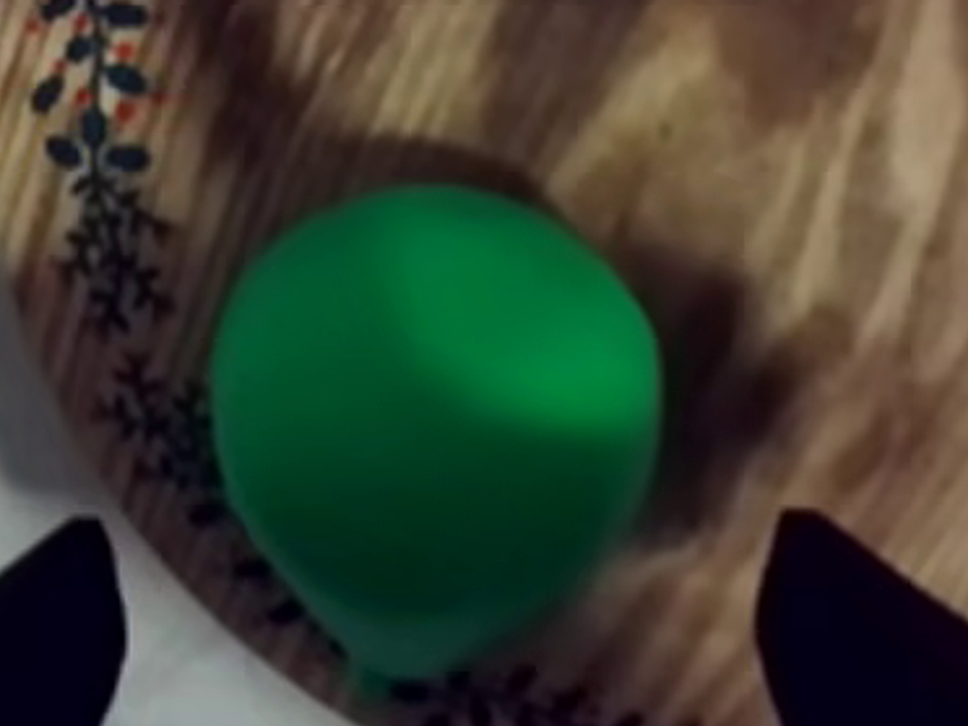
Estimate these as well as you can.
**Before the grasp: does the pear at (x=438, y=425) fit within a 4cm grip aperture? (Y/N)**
N

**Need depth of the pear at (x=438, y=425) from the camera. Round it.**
0.13m

